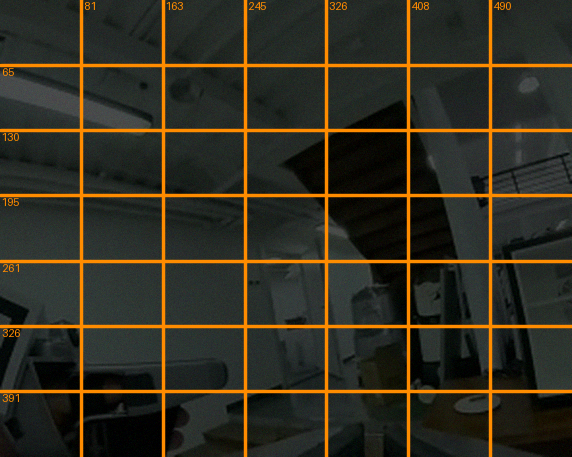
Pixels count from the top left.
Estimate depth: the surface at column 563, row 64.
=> around 1.67 metres
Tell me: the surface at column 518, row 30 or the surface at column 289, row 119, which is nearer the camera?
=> the surface at column 518, row 30
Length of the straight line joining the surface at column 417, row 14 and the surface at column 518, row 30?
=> around 0.94 metres
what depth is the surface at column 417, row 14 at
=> around 2.23 metres
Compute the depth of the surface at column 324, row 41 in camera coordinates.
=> around 2.56 metres
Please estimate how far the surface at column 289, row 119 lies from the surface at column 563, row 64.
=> around 2.84 metres
